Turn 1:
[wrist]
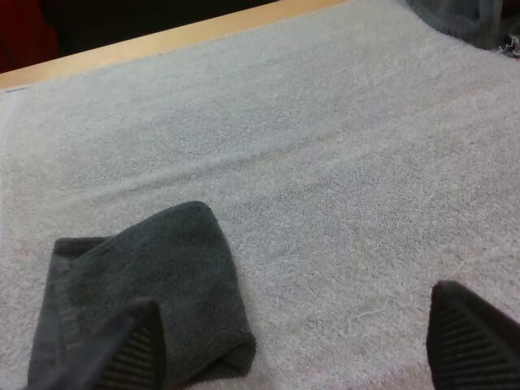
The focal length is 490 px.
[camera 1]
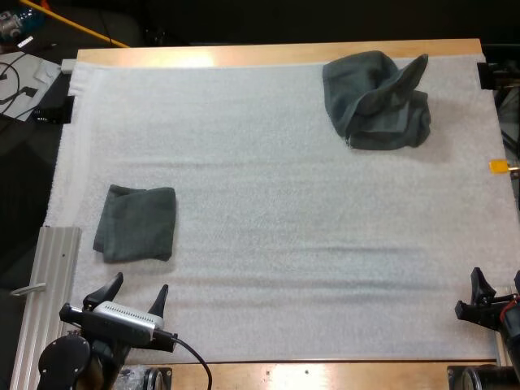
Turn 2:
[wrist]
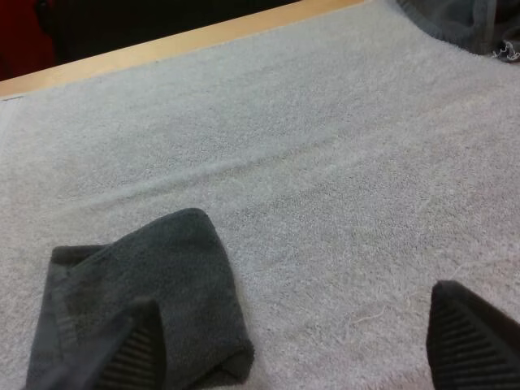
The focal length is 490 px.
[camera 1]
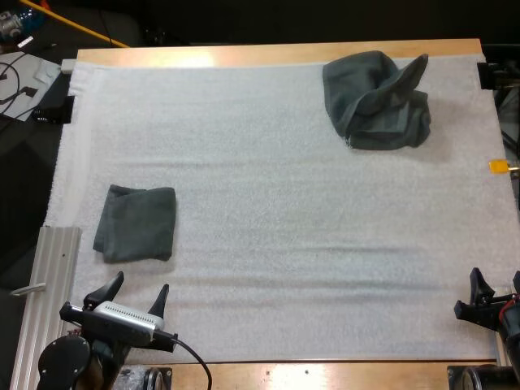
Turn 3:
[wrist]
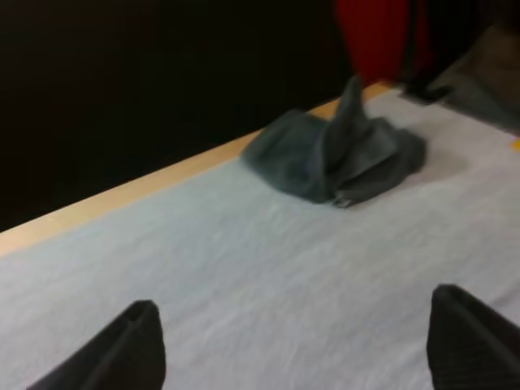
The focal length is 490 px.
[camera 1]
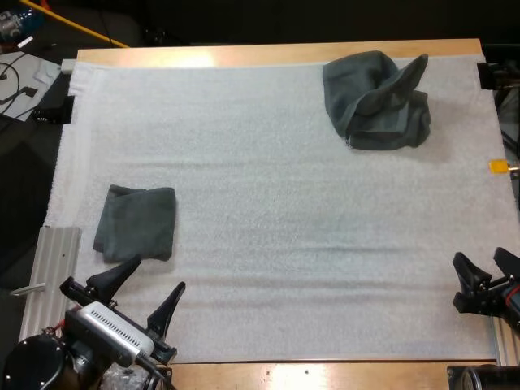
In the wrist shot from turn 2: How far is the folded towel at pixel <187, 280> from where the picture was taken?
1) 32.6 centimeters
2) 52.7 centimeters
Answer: 1
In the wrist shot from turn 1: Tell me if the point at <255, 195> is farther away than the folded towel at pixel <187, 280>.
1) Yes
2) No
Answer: 1
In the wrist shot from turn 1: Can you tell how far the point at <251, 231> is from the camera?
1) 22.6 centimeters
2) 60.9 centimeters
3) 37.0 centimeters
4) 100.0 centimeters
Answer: 3
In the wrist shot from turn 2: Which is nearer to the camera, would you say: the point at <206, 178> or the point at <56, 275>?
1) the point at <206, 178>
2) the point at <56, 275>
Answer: 2
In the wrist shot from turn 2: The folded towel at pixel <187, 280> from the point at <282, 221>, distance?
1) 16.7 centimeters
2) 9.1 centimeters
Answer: 2
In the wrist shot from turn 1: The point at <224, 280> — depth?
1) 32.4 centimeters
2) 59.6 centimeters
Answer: 1
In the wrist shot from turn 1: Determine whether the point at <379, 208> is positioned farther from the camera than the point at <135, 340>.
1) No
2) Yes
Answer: 2
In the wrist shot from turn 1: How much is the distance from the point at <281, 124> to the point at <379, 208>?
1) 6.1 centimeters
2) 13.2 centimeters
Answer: 2
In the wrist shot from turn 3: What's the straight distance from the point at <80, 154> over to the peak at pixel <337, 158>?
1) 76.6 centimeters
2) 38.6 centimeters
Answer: 2
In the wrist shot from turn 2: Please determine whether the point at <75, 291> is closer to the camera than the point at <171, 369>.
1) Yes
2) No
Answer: 2
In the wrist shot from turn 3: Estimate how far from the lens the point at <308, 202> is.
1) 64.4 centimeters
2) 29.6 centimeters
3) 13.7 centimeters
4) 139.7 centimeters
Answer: 1
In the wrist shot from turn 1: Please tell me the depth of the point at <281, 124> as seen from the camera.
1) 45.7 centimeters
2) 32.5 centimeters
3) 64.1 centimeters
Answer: 1
